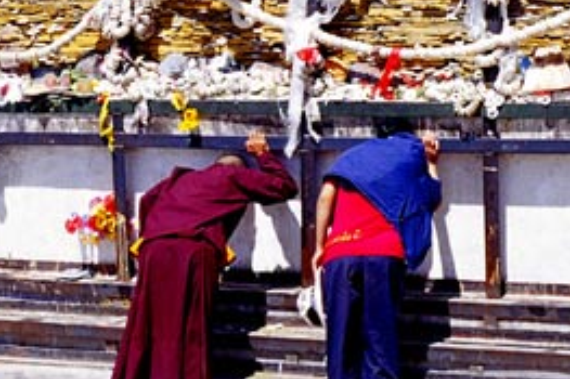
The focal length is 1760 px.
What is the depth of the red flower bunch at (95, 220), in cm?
887.5
